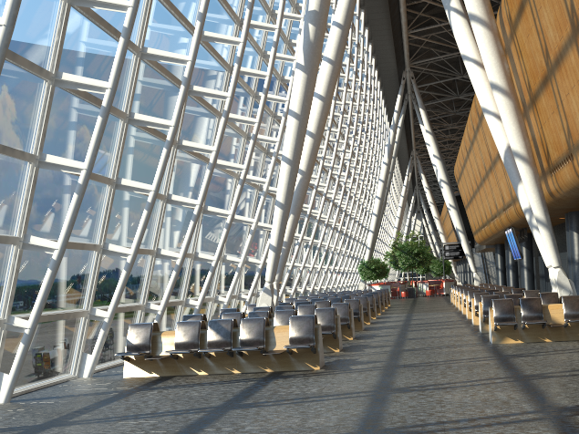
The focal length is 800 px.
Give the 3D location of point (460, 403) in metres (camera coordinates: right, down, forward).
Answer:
(1.87, 2.03, 8.55)

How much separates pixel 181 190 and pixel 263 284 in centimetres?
1112

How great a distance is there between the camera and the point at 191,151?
17480mm

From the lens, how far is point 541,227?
64.4 ft

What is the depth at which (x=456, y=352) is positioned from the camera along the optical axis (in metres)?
14.2

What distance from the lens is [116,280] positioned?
14.8 meters

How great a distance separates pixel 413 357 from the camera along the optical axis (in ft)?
44.9

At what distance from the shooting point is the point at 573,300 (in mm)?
15360

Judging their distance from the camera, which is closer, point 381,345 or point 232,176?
point 381,345

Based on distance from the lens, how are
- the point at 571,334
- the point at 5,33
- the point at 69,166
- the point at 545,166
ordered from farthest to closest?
the point at 545,166
the point at 571,334
the point at 69,166
the point at 5,33

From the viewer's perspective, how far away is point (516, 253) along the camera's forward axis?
1225 inches

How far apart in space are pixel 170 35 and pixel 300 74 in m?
5.21

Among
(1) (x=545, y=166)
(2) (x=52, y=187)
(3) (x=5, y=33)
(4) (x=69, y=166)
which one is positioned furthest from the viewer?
(1) (x=545, y=166)

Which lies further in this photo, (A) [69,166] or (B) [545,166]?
(B) [545,166]

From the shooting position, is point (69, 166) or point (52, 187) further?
point (52, 187)

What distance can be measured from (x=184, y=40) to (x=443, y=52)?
42.1m

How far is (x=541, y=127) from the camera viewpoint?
1837 cm

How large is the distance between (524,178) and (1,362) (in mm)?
13092

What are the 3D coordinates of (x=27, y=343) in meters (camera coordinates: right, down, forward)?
(-3.49, 1.70, 10.94)

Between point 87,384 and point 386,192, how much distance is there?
4419 cm

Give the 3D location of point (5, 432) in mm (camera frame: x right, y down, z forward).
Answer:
(-2976, 2266, 8536)

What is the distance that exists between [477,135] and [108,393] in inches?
896

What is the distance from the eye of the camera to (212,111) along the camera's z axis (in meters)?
18.4
